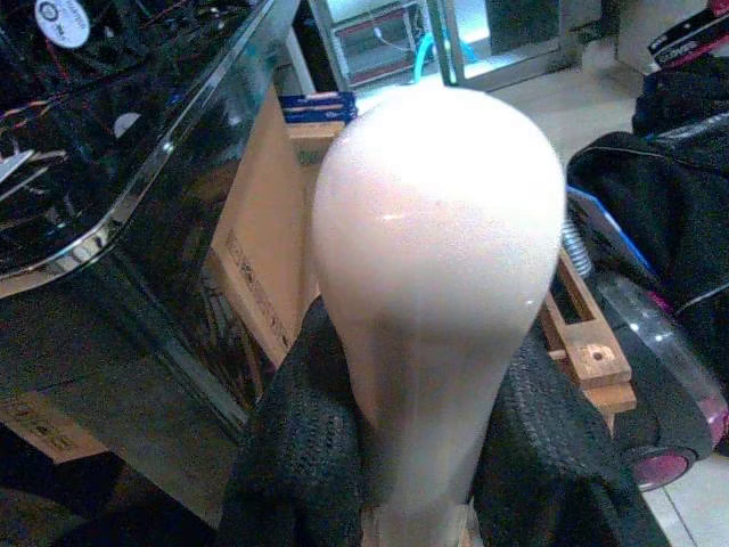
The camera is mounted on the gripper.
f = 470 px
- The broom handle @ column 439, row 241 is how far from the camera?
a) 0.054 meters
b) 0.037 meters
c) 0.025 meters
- a
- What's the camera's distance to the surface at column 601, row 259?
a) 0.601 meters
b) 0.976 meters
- a
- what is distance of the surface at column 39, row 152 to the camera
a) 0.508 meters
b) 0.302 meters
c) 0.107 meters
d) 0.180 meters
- b
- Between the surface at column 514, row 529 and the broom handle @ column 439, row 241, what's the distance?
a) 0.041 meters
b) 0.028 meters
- a
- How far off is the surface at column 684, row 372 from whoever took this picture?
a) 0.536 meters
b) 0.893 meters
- a
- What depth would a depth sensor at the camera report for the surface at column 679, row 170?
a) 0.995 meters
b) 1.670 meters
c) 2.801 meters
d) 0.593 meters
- d
